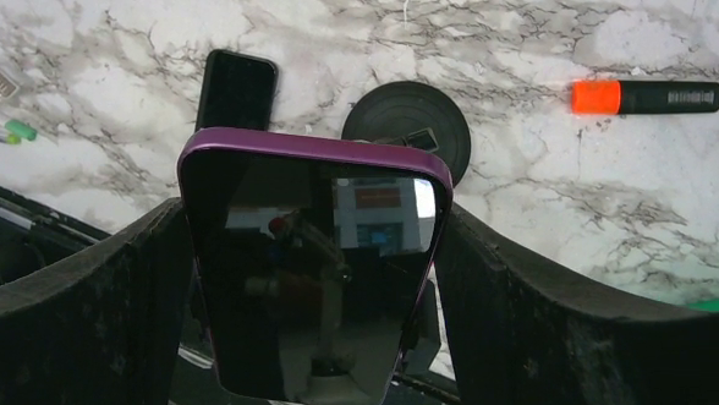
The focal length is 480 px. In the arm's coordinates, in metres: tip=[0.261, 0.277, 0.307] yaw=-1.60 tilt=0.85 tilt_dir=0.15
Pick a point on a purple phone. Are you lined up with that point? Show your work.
Purple phone: pixel (316, 230)
Where the gripper would land, going straight down: (312, 210)
Error right in the picture ≈ 0.004 m
Error up in the picture ≈ -0.004 m
Picture right, in the arm's axes = (cos(yaw), sin(yaw)) = (cos(-1.60), sin(-1.60)) = (-0.029, -1.000)
Picture up, in the arm's axes = (-sin(yaw), cos(yaw)) = (1.000, -0.029)
Move = error right × picture right + error up × picture up = 0.004 × (-0.029, -1.000) + (-0.004) × (1.000, -0.029) = (-0.004, -0.004) m
Goal = tip + move = (0.261, 0.277) + (-0.004, -0.004) = (0.257, 0.273) m
Length of the move = √((-0.004)² + (-0.004)²) = 0.006 m
Lined up (within 0.02 m)? 0.006 < 0.02, so yes
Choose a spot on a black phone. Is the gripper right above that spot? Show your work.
Black phone: pixel (239, 82)
Where the gripper would land, going straight down: (312, 210)
Error right in the picture ≈ -0.141 m
Error up in the picture ≈ 0.071 m
Picture right, in the arm's axes = (cos(yaw), sin(yaw)) = (cos(-1.60), sin(-1.60)) = (-0.029, -1.000)
Picture up, in the arm's axes = (-sin(yaw), cos(yaw)) = (1.000, -0.029)
Move = error right × picture right + error up × picture up = -0.141 × (-0.029, -1.000) + 0.071 × (1.000, -0.029) = (0.075, 0.139) m
Goal = tip + move = (0.261, 0.277) + (0.075, 0.139) = (0.336, 0.416) m
Length of the move = √(0.075² + 0.139²) = 0.158 m
Lined up (within 0.02 m)? 0.158 ≥ 0.02, so no
